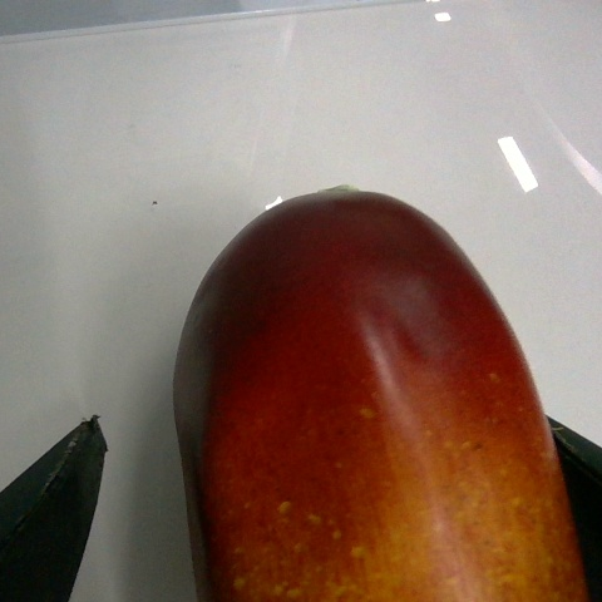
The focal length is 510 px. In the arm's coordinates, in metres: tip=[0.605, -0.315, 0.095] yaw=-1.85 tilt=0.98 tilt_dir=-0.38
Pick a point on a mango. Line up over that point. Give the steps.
Mango: at (376, 427)
Where the gripper would land: (306, 426)
Gap right in the picture: about 0.001 m
Gap up in the picture: about -0.008 m
Picture right, in the arm's axes = (cos(yaw), sin(yaw)) = (cos(-1.85), sin(-1.85)) = (-0.276, -0.961)
Picture up, in the arm's axes = (-sin(yaw), cos(yaw)) = (0.961, -0.276)
Move = gap right * picture right + gap up * picture up = 0.001 * (-0.276, -0.961) + (-0.008) * (0.961, -0.276) = (-0.008, 0.001) m
New position = tip + move = (0.605, -0.315) + (-0.008, 0.001) = (0.597, -0.314) m
Distance to move = sqrt((-0.008)^2 + 0.001^2) = 0.008 m
Already lined up (within 0.02 m)? 0.008 < 0.02, so yes
